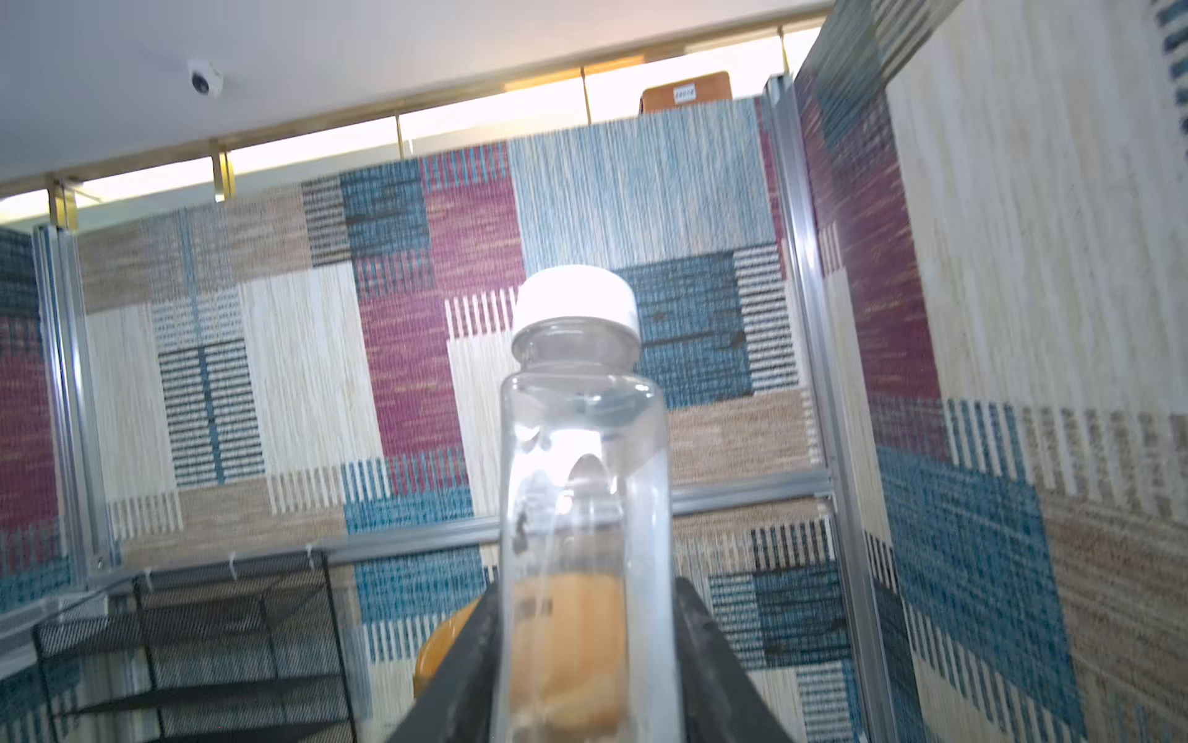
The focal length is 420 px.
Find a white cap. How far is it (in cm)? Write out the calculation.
Location: (567, 290)
Endpoints: (517, 299), (635, 302)
Apparent size = √((635 − 517)² + (302 − 299)²) = 118 px
Actual size ≈ 2.8 cm
Depth = focal length × actual size ÷ apparent size = 420 × 2.8 ÷ 118 = 10.0 cm
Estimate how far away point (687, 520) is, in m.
0.66
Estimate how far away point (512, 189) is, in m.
0.65
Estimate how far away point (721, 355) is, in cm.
64.4
